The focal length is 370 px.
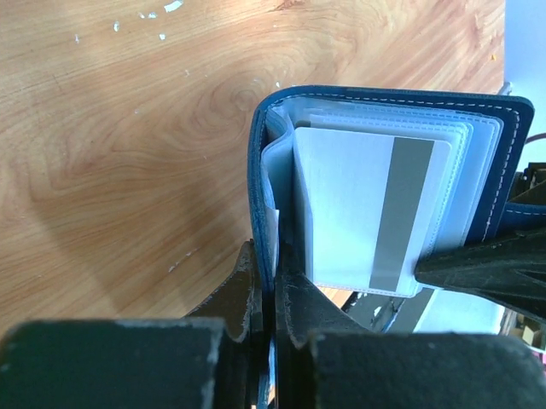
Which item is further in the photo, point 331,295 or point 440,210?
point 331,295

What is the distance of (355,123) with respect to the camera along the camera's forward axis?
0.120 m

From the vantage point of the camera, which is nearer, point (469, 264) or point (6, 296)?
point (6, 296)

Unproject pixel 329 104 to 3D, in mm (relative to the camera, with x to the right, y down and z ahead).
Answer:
(18, -32, 118)

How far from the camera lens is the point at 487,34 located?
0.484m

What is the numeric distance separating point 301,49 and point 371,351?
0.646 ft

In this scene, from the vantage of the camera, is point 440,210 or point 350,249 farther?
point 350,249

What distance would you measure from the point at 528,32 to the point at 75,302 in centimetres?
71.0

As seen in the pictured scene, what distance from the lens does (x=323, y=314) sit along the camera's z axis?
0.264 feet

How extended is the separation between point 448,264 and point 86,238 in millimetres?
139

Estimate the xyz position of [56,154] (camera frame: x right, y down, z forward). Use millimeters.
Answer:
(-69, -16, 118)

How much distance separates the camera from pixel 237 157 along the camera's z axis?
0.579 feet

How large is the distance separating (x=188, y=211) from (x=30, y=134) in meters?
0.065

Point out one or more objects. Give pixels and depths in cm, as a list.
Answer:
- silver-grey striped card (349, 213): 14.4 cm

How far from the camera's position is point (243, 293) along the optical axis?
93 mm

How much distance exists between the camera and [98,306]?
13.4 cm

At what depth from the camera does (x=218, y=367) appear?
35 mm

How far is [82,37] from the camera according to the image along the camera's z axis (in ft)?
0.391
